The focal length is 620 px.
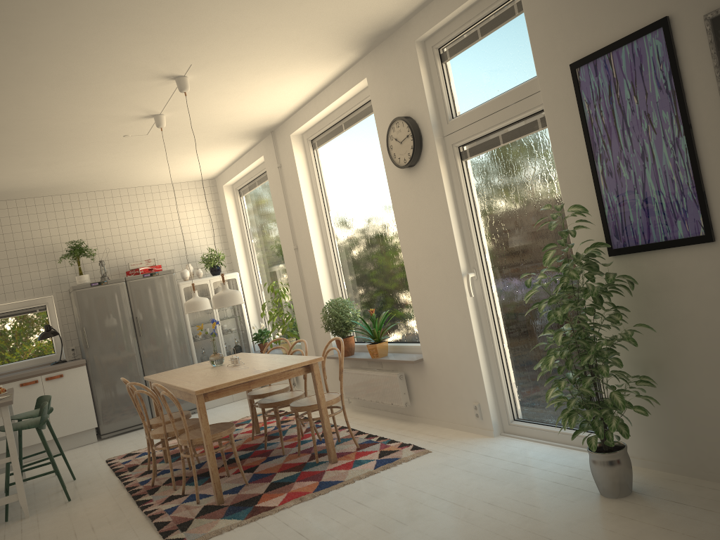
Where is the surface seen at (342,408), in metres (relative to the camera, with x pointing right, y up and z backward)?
(-0.13, -1.06, -4.59)

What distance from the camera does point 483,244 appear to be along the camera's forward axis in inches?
164

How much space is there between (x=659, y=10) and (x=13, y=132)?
15.1 ft

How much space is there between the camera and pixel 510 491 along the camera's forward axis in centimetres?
326

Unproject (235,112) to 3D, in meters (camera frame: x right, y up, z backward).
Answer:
(-1.12, 1.37, -5.57)

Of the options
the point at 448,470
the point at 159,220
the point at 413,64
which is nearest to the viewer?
the point at 448,470

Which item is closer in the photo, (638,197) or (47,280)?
(638,197)

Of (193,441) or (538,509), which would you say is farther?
(193,441)

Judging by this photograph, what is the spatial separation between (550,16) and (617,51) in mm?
486

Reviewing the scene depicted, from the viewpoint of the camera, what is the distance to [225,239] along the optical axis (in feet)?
27.6

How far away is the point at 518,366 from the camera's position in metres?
4.08

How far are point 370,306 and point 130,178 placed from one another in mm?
3537

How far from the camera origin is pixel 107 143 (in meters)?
5.73

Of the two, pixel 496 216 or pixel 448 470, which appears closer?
pixel 448 470

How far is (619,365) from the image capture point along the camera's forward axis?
110 inches

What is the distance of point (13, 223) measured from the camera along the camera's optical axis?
7220 mm

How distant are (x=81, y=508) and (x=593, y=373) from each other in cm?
369

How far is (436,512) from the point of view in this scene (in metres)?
3.18

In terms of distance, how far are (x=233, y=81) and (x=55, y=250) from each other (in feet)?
12.9

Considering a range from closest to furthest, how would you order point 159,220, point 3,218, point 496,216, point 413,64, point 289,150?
point 496,216 → point 413,64 → point 289,150 → point 3,218 → point 159,220

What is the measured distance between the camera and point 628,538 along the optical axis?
254cm

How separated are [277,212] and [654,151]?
14.9 feet

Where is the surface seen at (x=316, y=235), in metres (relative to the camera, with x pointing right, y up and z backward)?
(-0.43, 0.29, -6.21)
